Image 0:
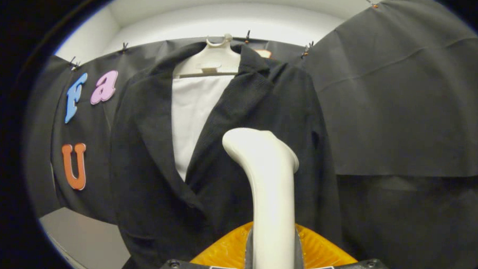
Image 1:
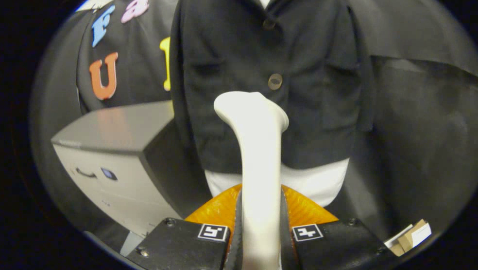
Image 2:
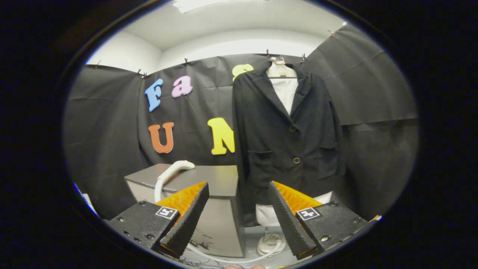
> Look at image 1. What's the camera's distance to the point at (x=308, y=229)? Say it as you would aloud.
Sixty-four millimetres.
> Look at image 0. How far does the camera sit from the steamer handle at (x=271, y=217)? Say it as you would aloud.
One hundred three millimetres.
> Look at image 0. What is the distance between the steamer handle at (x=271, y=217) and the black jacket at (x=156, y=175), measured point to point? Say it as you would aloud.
One hundred ninety-two millimetres.
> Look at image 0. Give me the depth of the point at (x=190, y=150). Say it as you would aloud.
Two hundred forty-six millimetres.
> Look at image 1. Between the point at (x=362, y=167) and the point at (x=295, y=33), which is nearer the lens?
The point at (x=295, y=33).
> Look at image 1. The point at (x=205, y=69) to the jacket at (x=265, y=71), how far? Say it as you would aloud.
One hundred five millimetres.
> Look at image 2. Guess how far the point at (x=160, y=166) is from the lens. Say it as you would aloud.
Five hundred ninety-four millimetres.
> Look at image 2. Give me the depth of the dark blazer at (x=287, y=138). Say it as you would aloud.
Four hundred one millimetres.
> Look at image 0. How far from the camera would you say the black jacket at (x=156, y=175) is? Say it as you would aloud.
Two hundred twenty-seven millimetres.
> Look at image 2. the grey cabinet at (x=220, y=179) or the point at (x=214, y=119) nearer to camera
The grey cabinet at (x=220, y=179).
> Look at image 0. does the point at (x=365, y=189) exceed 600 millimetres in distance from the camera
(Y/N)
N.
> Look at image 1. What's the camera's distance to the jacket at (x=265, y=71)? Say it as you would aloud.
Two hundred forty-eight millimetres.
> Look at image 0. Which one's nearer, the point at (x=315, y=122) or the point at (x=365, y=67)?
The point at (x=315, y=122).
